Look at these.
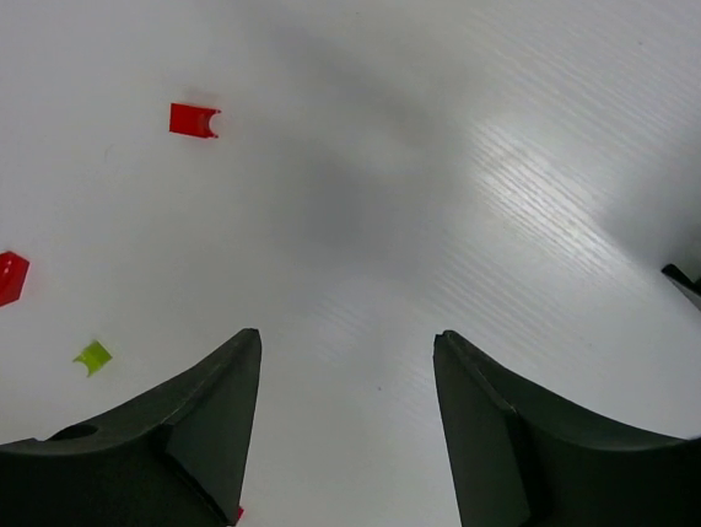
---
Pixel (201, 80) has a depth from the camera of 27cm.
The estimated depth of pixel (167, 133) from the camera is 28cm.
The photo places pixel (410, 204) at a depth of 27cm.
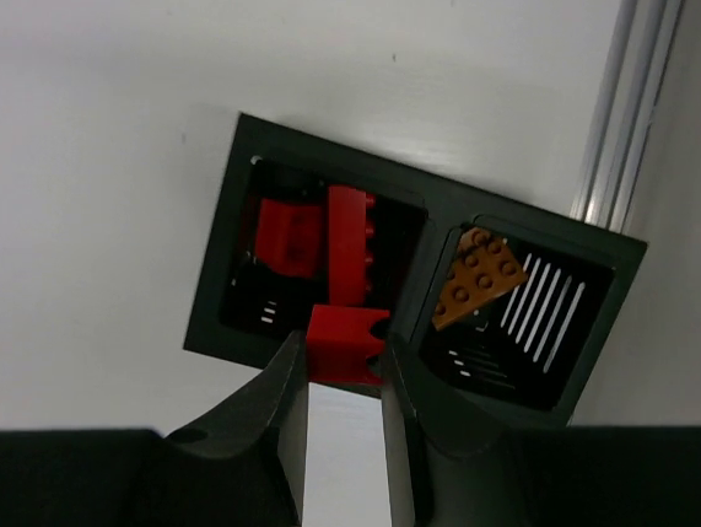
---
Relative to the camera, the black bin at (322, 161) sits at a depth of 20cm.
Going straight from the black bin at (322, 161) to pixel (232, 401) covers 13cm.
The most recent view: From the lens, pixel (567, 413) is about 23cm away.
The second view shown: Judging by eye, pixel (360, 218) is 24cm from the camera.
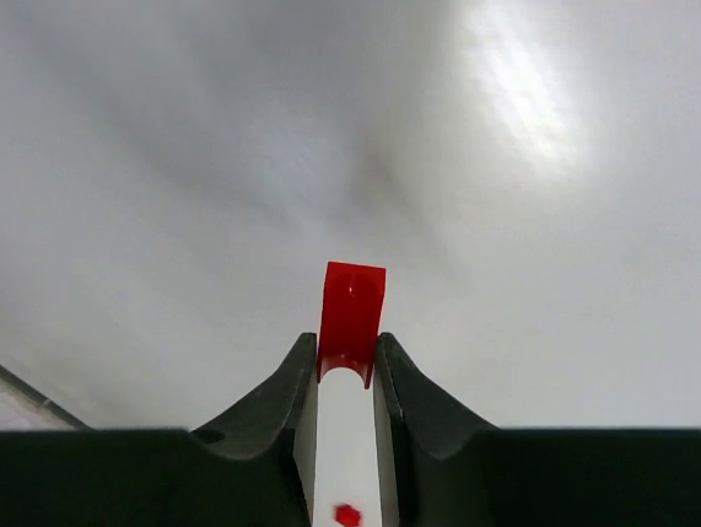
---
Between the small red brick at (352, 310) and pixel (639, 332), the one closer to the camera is the small red brick at (352, 310).
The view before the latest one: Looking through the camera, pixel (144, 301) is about 34cm away.
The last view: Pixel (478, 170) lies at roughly 16cm from the camera.
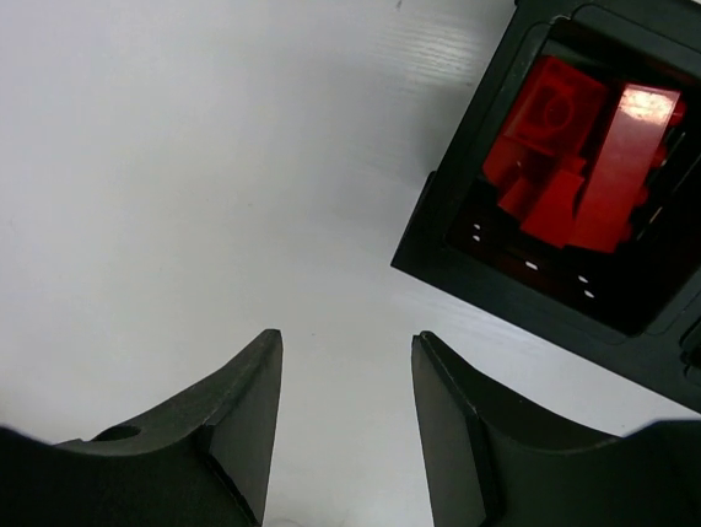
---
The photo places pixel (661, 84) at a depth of 16cm.
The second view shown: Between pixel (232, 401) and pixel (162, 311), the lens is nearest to pixel (232, 401).
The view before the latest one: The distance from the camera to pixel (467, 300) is 20cm.
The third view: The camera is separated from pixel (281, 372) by 11cm.
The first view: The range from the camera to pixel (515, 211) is 26cm.
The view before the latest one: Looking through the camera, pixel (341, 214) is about 18cm away.
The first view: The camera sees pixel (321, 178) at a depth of 28cm.
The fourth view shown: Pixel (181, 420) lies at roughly 8cm from the camera.
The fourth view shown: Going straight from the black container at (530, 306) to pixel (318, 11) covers 20cm.
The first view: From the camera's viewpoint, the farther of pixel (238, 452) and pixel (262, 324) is pixel (262, 324).
